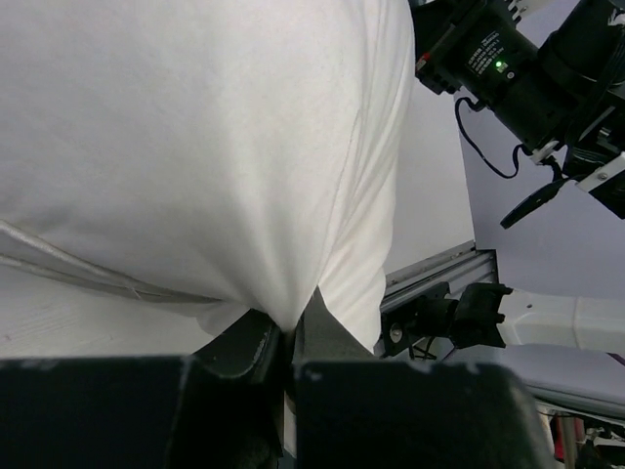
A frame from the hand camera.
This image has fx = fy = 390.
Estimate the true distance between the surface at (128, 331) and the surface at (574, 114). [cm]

40.5

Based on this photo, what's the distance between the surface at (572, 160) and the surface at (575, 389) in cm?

63.8

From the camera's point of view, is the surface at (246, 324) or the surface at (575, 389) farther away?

surface at (575, 389)

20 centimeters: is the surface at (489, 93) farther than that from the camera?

Yes.

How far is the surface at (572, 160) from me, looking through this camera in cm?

29.8

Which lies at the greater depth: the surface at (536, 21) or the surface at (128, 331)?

surface at (536, 21)

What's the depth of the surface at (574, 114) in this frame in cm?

28.4

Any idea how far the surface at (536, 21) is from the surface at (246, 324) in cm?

85.9

